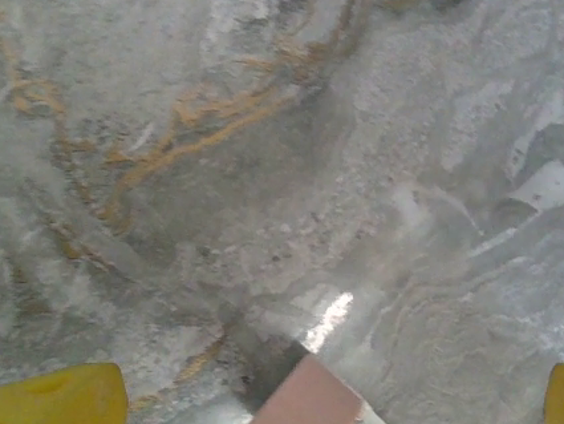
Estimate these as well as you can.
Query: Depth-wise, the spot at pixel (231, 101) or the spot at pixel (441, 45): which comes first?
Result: The spot at pixel (231, 101).
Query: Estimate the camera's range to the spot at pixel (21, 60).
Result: 136mm.
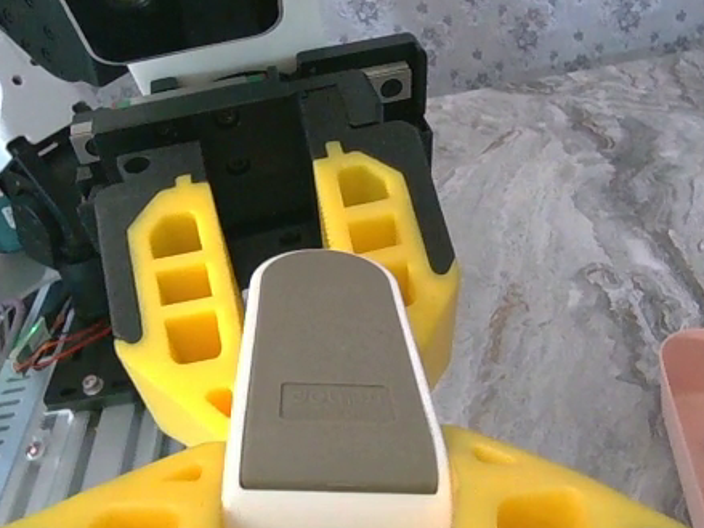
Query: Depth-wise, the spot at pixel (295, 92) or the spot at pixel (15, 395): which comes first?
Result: The spot at pixel (295, 92).
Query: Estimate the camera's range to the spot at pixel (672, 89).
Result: 605mm.
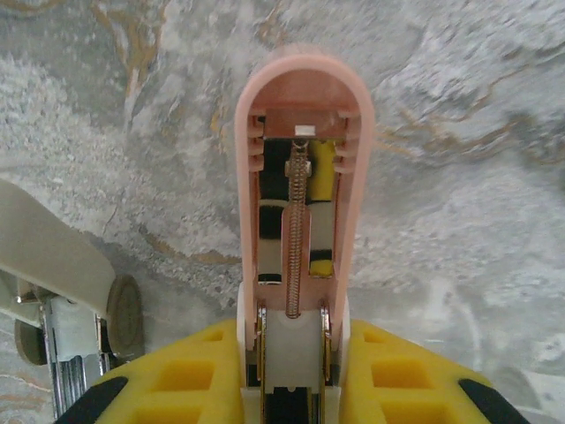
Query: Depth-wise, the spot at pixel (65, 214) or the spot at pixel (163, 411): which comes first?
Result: The spot at pixel (163, 411).
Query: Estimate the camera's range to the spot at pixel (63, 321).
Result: 100mm.
